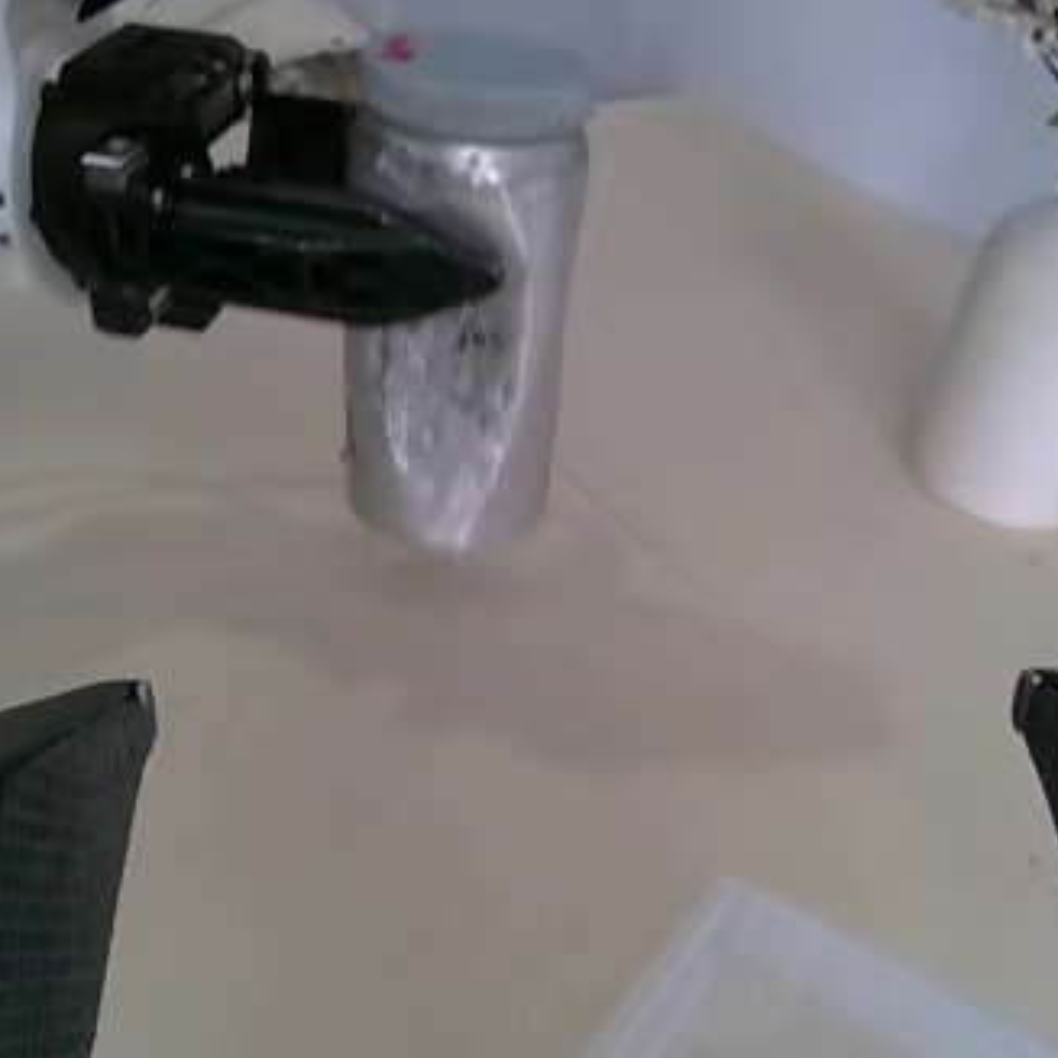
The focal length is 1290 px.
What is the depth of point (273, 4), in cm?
117.8
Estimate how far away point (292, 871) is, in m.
0.327
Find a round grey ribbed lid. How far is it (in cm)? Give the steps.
Pixel: (435, 82)
Endpoints: (362, 77), (595, 93)
Span in the image = sqrt((595 - 362)**2 + (93 - 77)**2) = 234 px
True span ~ 5.2 cm
Depth = focal length * true span / span in the image = 1290 * 5.2 / 234 = 28.7 cm
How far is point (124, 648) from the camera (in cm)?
38.5
